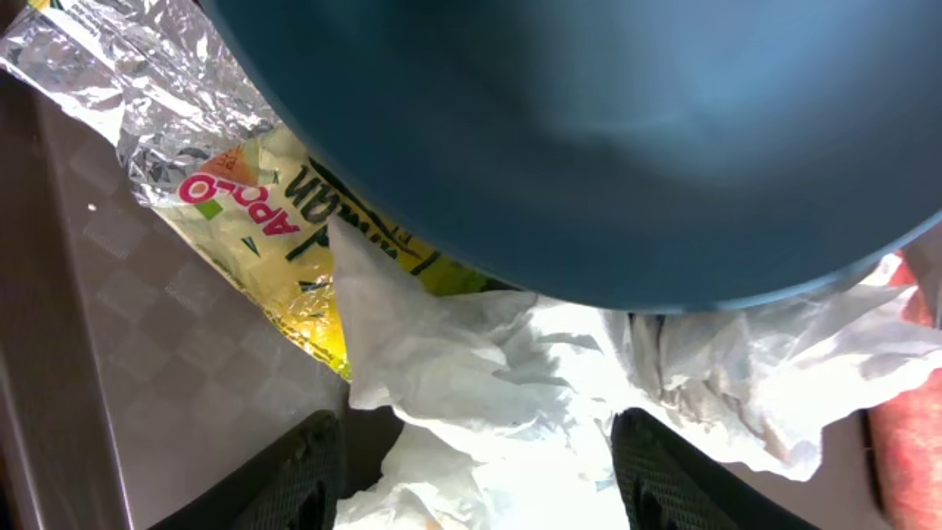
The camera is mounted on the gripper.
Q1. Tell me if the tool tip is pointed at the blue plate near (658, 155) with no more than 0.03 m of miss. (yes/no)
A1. No.

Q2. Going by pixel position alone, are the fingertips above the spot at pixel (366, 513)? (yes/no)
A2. Yes.

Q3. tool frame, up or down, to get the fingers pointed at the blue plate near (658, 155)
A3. up

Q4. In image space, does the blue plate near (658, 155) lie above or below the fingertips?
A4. Above.

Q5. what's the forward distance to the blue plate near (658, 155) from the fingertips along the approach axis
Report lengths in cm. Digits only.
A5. 7.0

